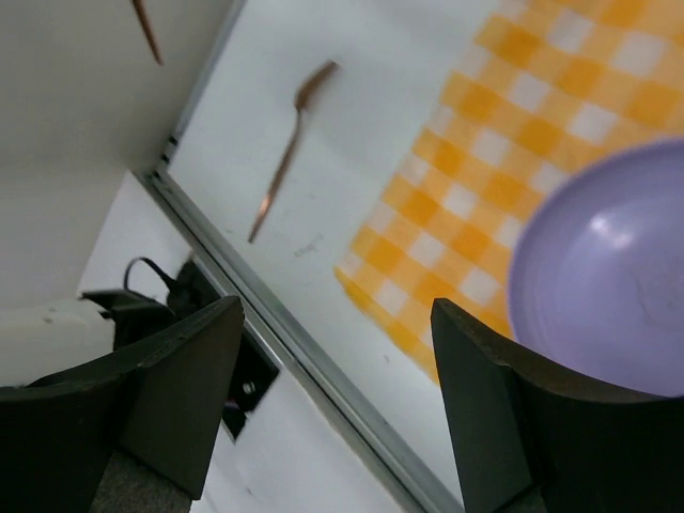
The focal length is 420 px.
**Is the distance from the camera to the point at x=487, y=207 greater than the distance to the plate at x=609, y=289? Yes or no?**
Yes

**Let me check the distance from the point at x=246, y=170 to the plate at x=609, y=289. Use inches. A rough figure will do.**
Around 15 inches

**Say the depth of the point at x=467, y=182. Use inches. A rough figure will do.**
Around 13 inches

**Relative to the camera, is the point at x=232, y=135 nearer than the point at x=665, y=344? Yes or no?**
No

